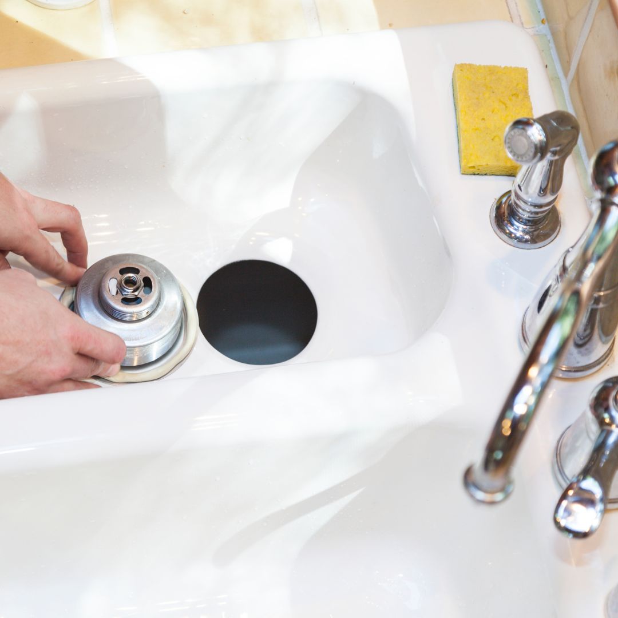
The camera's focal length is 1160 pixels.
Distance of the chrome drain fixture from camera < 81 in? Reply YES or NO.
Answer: YES
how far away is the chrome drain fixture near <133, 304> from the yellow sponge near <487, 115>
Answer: Approx. 11.8 in
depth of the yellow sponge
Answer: Approx. 33.4 in
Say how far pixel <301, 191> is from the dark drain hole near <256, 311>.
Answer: Approx. 4.3 in
